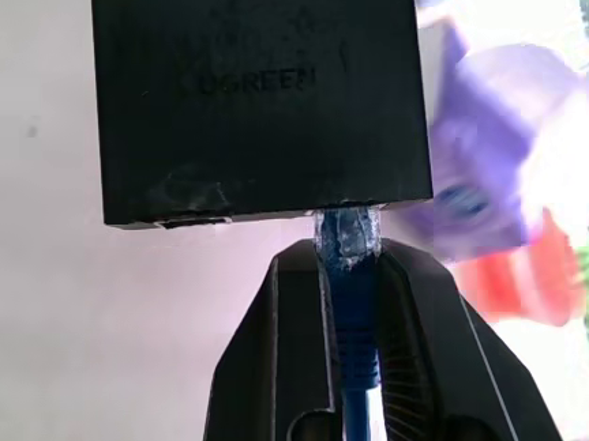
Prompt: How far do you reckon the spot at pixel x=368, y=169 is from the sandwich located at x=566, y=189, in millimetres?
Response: I'd need a view that shows the sandwich, and this one doesn't.

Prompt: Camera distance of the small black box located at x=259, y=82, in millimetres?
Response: Estimated at 85 mm.

